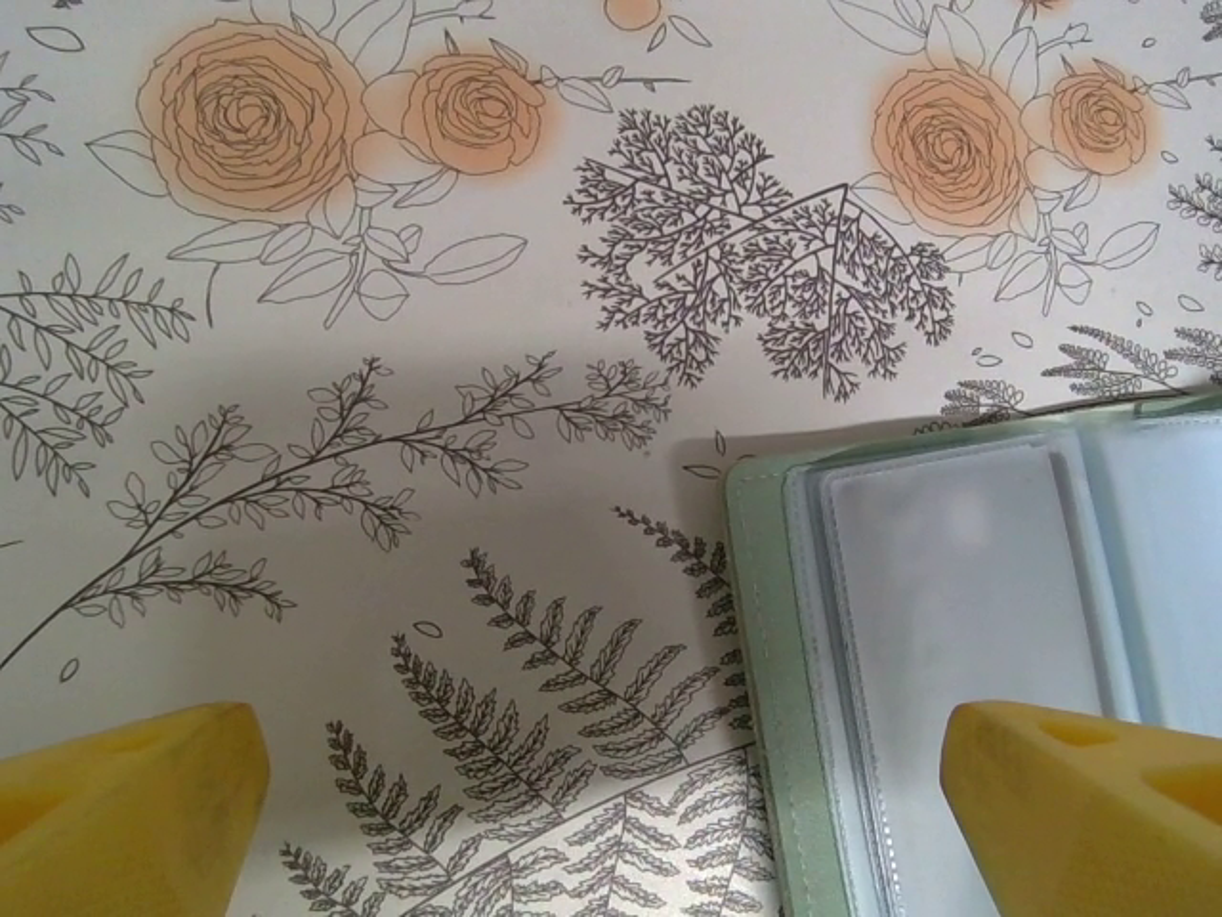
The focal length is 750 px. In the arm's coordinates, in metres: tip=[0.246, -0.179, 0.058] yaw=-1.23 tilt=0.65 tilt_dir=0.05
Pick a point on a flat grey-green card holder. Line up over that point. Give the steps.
Flat grey-green card holder: pixel (955, 669)
Going straight down, the gripper lands at: (578, 685)
Offset right in the image ≈ 0.071 m
Offset up in the image ≈ 0.002 m
Image right, in the arm's axes = (cos(yaw), sin(yaw)) = (cos(-1.23), sin(-1.23)) = (0.334, -0.942)
Image up, in the arm's axes = (-sin(yaw), cos(yaw)) = (0.942, 0.334)
Move = offset right × image right + offset up × image up = 0.071 × (0.334, -0.942) + 0.002 × (0.942, 0.334) = (0.026, -0.066) m
Goal = tip + move = (0.246, -0.179) + (0.026, -0.066) = (0.272, -0.245) m
Distance to move = √(0.026² + (-0.066)²) = 0.071 m
Lined up before the move (within 0.02 m)? 0.071 ≥ 0.02, so no
